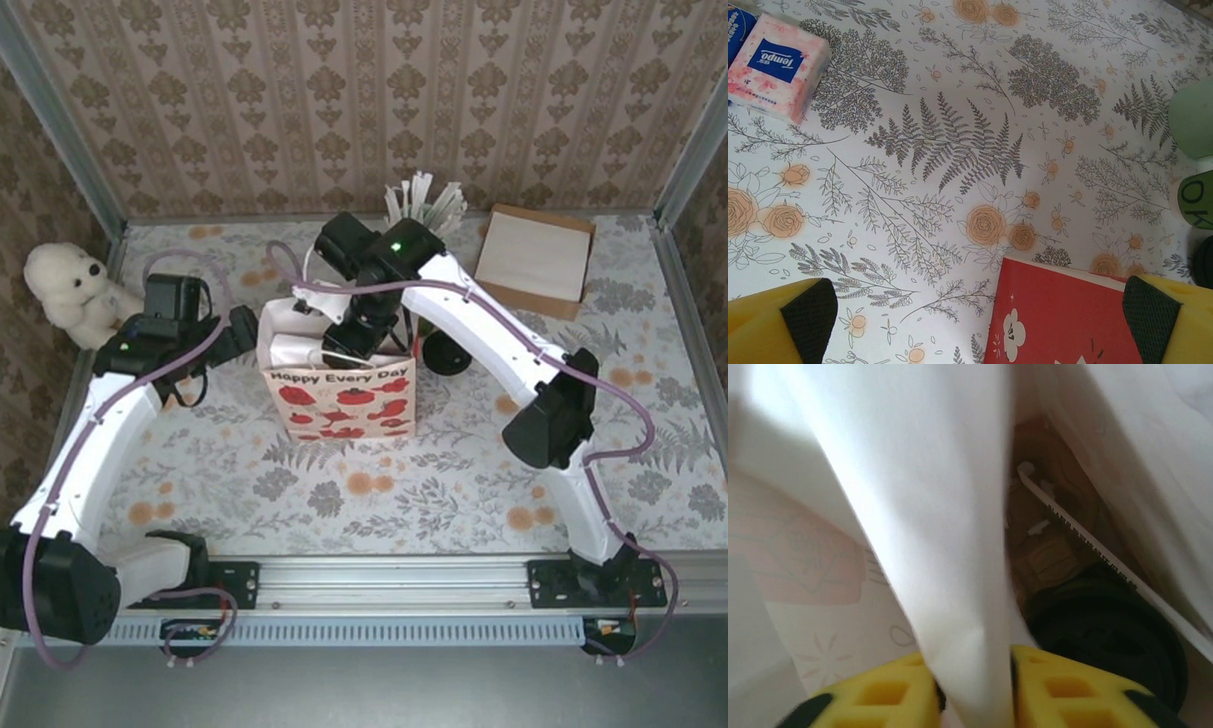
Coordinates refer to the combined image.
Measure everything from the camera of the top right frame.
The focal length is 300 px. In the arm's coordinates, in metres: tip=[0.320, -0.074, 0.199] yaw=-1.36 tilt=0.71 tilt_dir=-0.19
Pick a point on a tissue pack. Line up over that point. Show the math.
Tissue pack: pixel (781, 64)
Spot straight below the gripper: (913, 258)
Offset right in the picture ~ -0.111 m
Offset up in the picture ~ 0.155 m
Picture right, in the arm's axes = (cos(yaw), sin(yaw)) = (cos(-1.36), sin(-1.36)) = (0.209, -0.978)
Picture up, in the arm's axes = (-sin(yaw), cos(yaw)) = (0.978, 0.209)
Move = offset right * picture right + offset up * picture up = -0.111 * (0.209, -0.978) + 0.155 * (0.978, 0.209) = (0.128, 0.141) m
New position = tip + move = (0.320, -0.074) + (0.128, 0.141) = (0.448, 0.067) m
Length of the move = sqrt(0.128**2 + 0.141**2) = 0.190 m
Lined up to begin with (within 0.02 m)? 0.190 >= 0.02, so no
